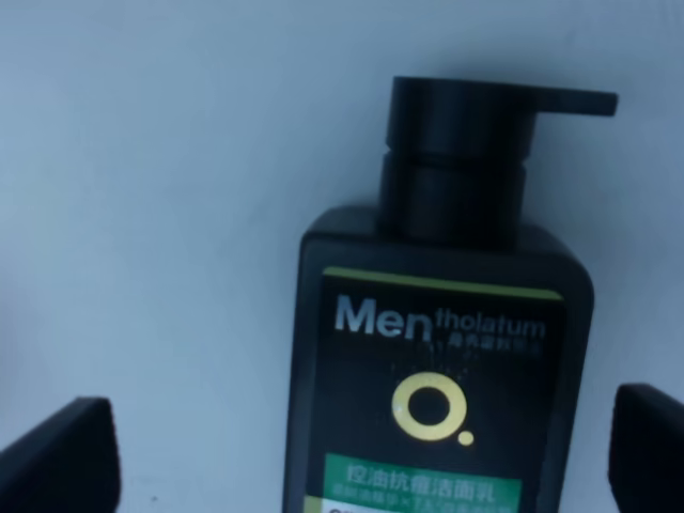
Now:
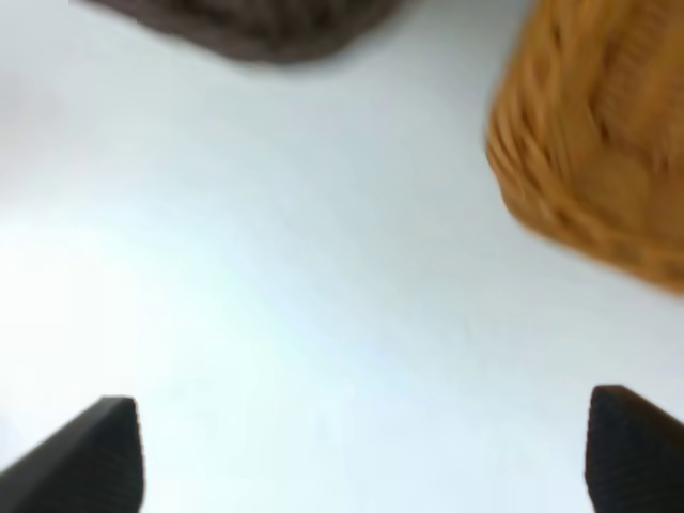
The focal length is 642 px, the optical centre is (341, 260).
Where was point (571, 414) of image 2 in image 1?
out of view
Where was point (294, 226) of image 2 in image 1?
out of view
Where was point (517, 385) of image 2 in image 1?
out of view
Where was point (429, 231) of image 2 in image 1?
out of view
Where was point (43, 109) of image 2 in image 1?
out of view
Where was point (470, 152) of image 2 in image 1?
out of view
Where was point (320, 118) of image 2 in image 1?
out of view
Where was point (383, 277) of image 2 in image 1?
out of view
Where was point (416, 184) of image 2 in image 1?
out of view
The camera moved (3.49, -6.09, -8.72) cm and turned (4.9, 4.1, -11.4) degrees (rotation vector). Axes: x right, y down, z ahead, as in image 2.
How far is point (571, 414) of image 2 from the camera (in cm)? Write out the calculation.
Match in image 1: out of view, so can't triangulate
Depth by eye ≈ 26.2 cm
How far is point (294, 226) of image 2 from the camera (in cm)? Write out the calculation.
Match in image 1: out of view, so can't triangulate
Depth by eye ≈ 25.9 cm
